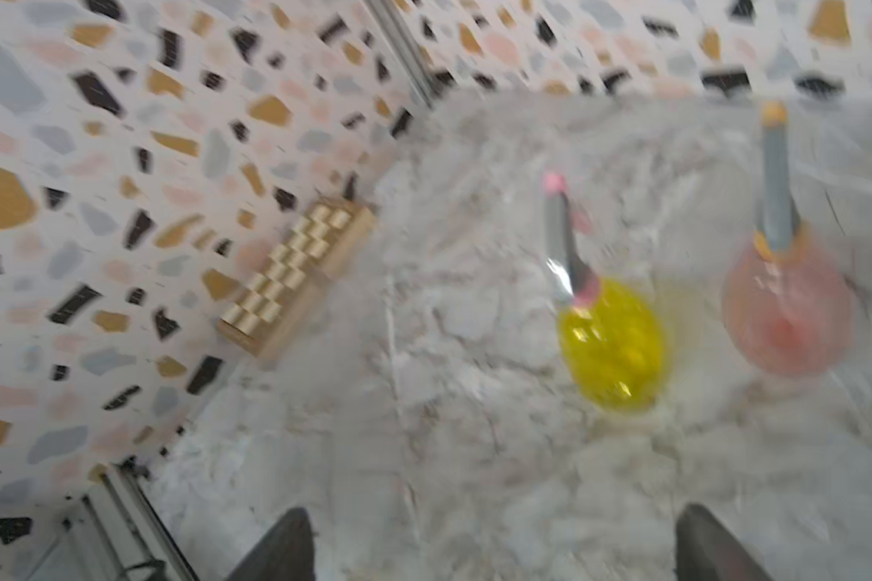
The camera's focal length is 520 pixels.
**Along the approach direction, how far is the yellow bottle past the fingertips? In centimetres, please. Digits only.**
25.6

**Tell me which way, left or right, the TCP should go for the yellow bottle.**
right

